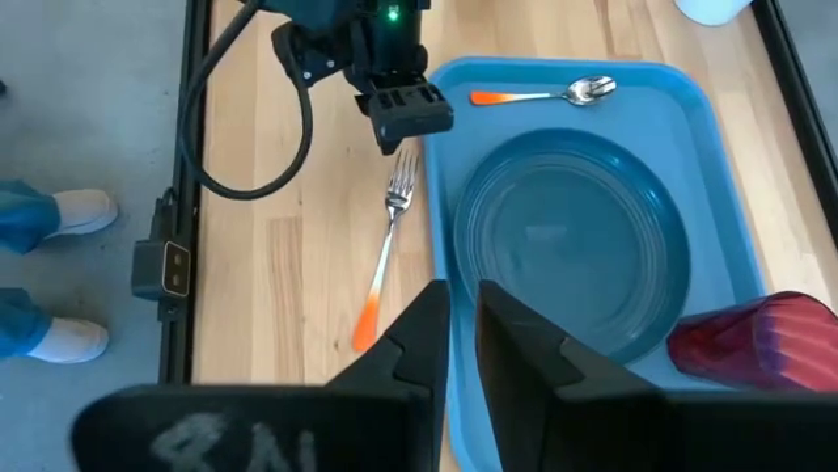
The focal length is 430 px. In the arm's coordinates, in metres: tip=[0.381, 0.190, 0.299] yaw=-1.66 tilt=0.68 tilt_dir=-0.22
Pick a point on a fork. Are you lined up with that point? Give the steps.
Fork: at (402, 178)
Spot straight below the gripper: (395, 358)
Error right in the image ≈ 0.004 m
Error up in the image ≈ 0.180 m
Image right, in the arm's axes = (cos(yaw), sin(yaw)) = (cos(-1.66), sin(-1.66)) = (-0.089, -0.996)
Image up, in the arm's axes = (-sin(yaw), cos(yaw)) = (0.996, -0.089)
Move = error right * image right + error up * image up = 0.004 * (-0.089, -0.996) + 0.180 * (0.996, -0.089) = (0.179, -0.020) m
Goal = tip + move = (0.381, 0.190) + (0.179, -0.020) = (0.560, 0.170) m
Length of the move = sqrt(0.179^2 + (-0.020)^2) = 0.180 m
Lined up (within 0.02 m)? 0.180 >= 0.02, so no
